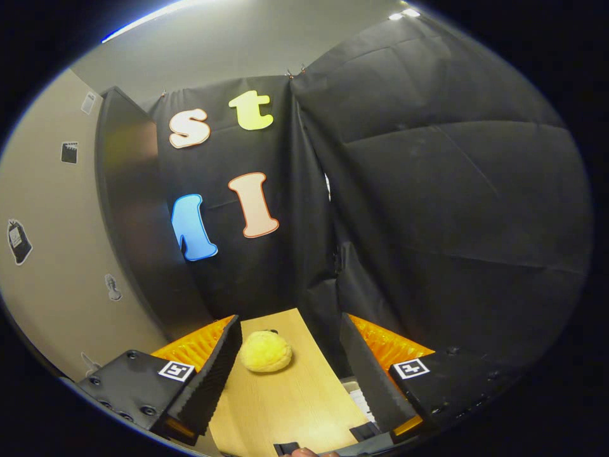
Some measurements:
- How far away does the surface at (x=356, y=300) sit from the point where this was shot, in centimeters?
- Roughly 73.2 cm from the viewpoint.
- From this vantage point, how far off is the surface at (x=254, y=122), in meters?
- The depth is 0.735 m.
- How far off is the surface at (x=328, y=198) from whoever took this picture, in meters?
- Roughly 0.778 m from the viewpoint.
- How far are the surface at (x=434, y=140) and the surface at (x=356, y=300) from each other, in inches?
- My estimate is 26.4 in.
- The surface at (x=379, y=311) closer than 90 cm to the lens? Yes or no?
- Yes.
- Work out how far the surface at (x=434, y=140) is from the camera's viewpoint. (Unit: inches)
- Its depth is about 14.0 in.
